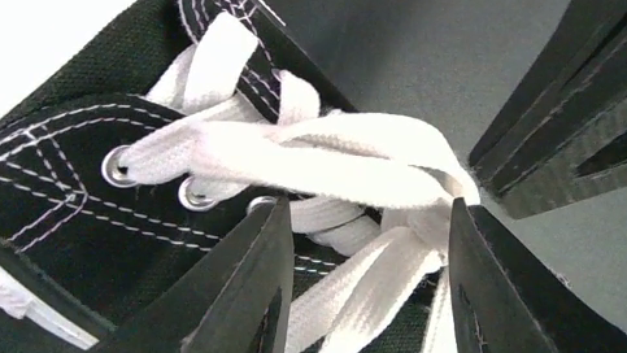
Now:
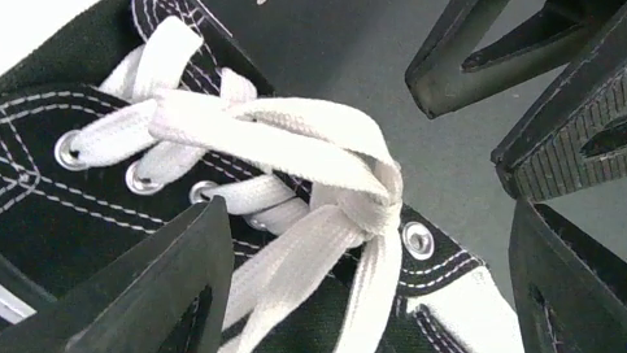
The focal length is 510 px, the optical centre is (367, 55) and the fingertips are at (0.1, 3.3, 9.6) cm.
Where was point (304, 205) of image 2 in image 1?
[373, 225]
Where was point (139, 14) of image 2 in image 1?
[187, 12]
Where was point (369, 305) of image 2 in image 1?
[447, 338]
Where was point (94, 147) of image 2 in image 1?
[143, 164]
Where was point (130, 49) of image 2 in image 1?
[179, 52]
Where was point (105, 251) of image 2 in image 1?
[159, 272]
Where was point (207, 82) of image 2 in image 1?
[265, 89]
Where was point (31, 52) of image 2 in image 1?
[71, 59]
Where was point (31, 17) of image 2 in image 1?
[69, 17]
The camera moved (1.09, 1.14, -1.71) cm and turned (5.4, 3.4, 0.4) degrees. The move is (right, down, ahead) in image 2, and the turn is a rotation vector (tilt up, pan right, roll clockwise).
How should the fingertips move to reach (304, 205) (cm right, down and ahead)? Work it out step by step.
Same point in image 1: (373, 225)
Lens distortion: small
Without the rotation = (373, 225) rotated by (-5.4, -3.4, -0.4) degrees = (344, 281)
Shift in y = 281 - 205 = 76 px
Pixels from centre = 281 - 55 = 226 px
Depth = (focal length × move down - pixels from centre × move ahead) / shift = (510 × 1.14 - 226 × (-1.71)) / 76 = (581.4 - (-386.46)) / 76 = 967.86 / 76 = 12.7 cm
Right of the camera = (x - centre x) × depth / focal length = (304 - 367) × 12.7 / 510 = -1.6 cm
Down from the camera = (y - centre y) × depth / focal length = (205 - 55) × 12.7 / 510 = 3.7 cm
Offset = (right, down, depth) - fingertips = (-1.6, 3.7, 12.7) - (0.1, 3.3, 9.6) = (-1.7, 0.4, 3.1) cm
Between the fingers? no
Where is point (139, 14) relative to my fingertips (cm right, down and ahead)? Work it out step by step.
Same point in image 1: (187, 12)
Lens distortion: small
Without the rotation = (187, 12) rotated by (-5.4, -3.4, -0.4) degrees = (153, 61)
Shift in y = 61 - 14 = 47 px
Pixels from centre = 61 - 55 = 6 px
Depth = (focal length × move down - pixels from centre × move ahead) / shift = (510 × 1.14 - 6 × (-1.71)) / 47 = (581.4 - (-10.26)) / 47 = 591.66 / 47 = 12.6 cm
Right of the camera = (x - centre x) × depth / focal length = (139 - 367) × 12.6 / 510 = -5.6 cm
Down from the camera = (y - centre y) × depth / focal length = (14 - 55) × 12.6 / 510 = -1.0 cm
Offset = (right, down, depth) - fingertips = (-5.6, -1.0, 12.6) - (0.1, 3.3, 9.6) = (-5.7, -4.3, 3.0) cm
Between the fingers? no
